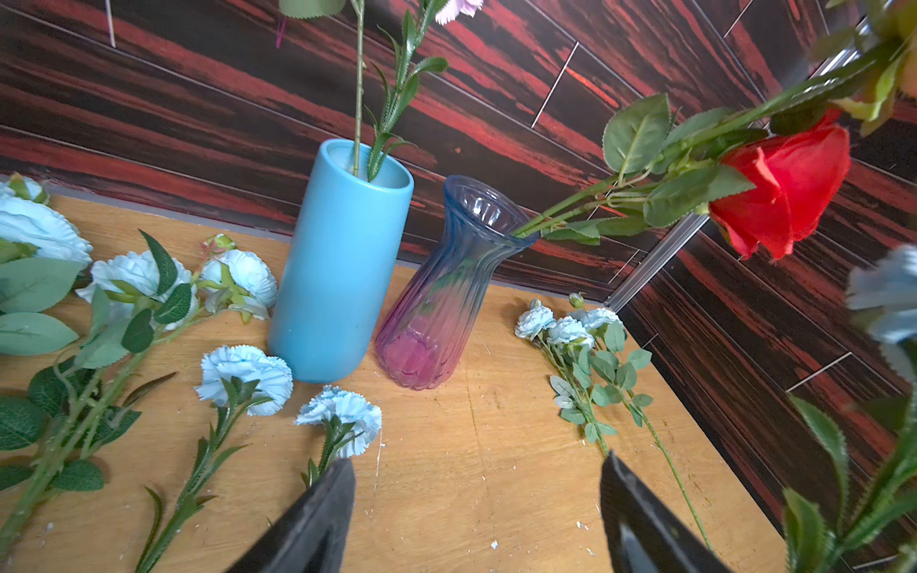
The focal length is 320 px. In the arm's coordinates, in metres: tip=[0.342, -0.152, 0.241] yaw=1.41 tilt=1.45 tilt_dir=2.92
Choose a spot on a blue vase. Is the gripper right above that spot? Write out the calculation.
Blue vase: pixel (339, 269)
Going straight down, the gripper lands: below the picture
Error right in the picture ≈ -0.075 m
Error up in the picture ≈ 0.169 m
Picture right, in the arm's axes = (cos(yaw), sin(yaw)) = (cos(1.41), sin(1.41)) = (0.160, 0.987)
Picture up, in the arm's axes = (-sin(yaw), cos(yaw)) = (-0.987, 0.160)
Move = error right × picture right + error up × picture up = -0.075 × (0.160, 0.987) + 0.169 × (-0.987, 0.160) = (-0.179, -0.047) m
New position = tip + move = (0.342, -0.152) + (-0.179, -0.047) = (0.163, -0.199) m
Length of the move = √((-0.179)² + (-0.047)²) = 0.185 m
Lined up (within 0.02 m)? 0.185 ≥ 0.02, so no
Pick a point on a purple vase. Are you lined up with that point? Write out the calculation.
Purple vase: pixel (425, 331)
Going straight down, the gripper lands: below the picture
Error right in the picture ≈ 0.018 m
Error up in the picture ≈ 0.206 m
Picture right, in the arm's axes = (cos(yaw), sin(yaw)) = (cos(1.41), sin(1.41)) = (0.160, 0.987)
Picture up, in the arm's axes = (-sin(yaw), cos(yaw)) = (-0.987, 0.160)
Move = error right × picture right + error up × picture up = 0.018 × (0.160, 0.987) + 0.206 × (-0.987, 0.160) = (-0.200, 0.051) m
New position = tip + move = (0.342, -0.152) + (-0.200, 0.051) = (0.142, -0.101) m
Length of the move = √((-0.200)² + 0.051²) = 0.206 m
Lined up (within 0.02 m)? 0.206 ≥ 0.02, so no
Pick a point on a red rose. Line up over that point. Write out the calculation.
Red rose: pixel (794, 168)
Going straight down, the gripper lands: below the picture
Error right in the picture ≈ 0.119 m
Error up in the picture ≈ 0.112 m
Picture right, in the arm's axes = (cos(yaw), sin(yaw)) = (cos(1.41), sin(1.41)) = (0.160, 0.987)
Picture up, in the arm's axes = (-sin(yaw), cos(yaw)) = (-0.987, 0.160)
Move = error right × picture right + error up × picture up = 0.119 × (0.160, 0.987) + 0.112 × (-0.987, 0.160) = (-0.092, 0.135) m
New position = tip + move = (0.342, -0.152) + (-0.092, 0.135) = (0.250, -0.017) m
Length of the move = √((-0.092)² + 0.135²) = 0.163 m
Lined up before the move (within 0.02 m)? 0.163 ≥ 0.02, so no
